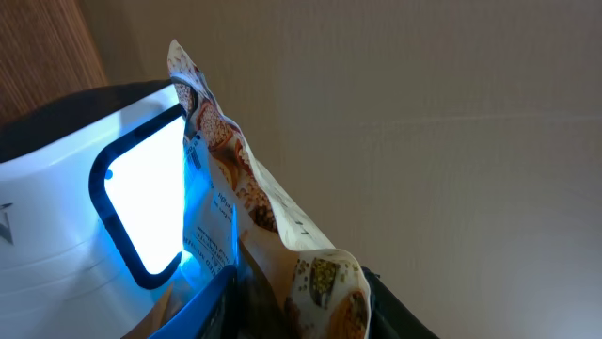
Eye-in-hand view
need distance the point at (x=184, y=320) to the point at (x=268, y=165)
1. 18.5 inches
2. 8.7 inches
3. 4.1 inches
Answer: 2. 8.7 inches
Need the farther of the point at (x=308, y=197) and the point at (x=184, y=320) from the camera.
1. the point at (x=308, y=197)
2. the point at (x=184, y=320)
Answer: 1. the point at (x=308, y=197)
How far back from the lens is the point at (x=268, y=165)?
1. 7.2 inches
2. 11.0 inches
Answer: 2. 11.0 inches
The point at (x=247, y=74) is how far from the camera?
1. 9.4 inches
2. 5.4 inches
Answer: 1. 9.4 inches
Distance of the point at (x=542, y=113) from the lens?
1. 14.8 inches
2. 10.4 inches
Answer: 2. 10.4 inches
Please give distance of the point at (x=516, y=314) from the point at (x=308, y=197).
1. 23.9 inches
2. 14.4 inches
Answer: 2. 14.4 inches
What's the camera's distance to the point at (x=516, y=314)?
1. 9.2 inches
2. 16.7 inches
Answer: 2. 16.7 inches
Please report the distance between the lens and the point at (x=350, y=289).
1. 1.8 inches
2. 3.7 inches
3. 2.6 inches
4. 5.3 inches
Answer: 3. 2.6 inches
